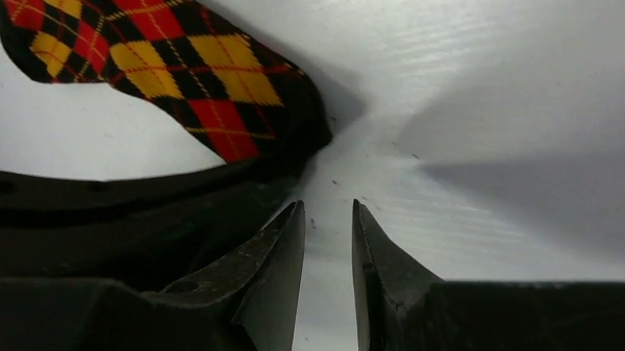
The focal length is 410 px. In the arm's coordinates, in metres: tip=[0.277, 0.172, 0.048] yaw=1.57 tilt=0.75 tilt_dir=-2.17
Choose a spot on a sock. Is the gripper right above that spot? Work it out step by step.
Sock: at (96, 18)
Where the gripper would land: (381, 174)
Gap right in the image ≈ -0.190 m
Gap up in the image ≈ 0.051 m
Image right, in the arm's axes = (cos(yaw), sin(yaw)) = (cos(1.57), sin(1.57)) = (0.001, 1.000)
Image up, in the arm's axes = (-sin(yaw), cos(yaw)) = (-1.000, 0.001)
Move = gap right * image right + gap up * image up = -0.190 * (0.001, 1.000) + 0.051 * (-1.000, 0.001) = (-0.051, -0.190) m
New position = tip + move = (0.277, 0.172) + (-0.051, -0.190) = (0.226, -0.018) m
Distance to move = sqrt((-0.051)^2 + (-0.190)^2) = 0.197 m
Lined up (within 0.02 m)? 0.197 >= 0.02, so no
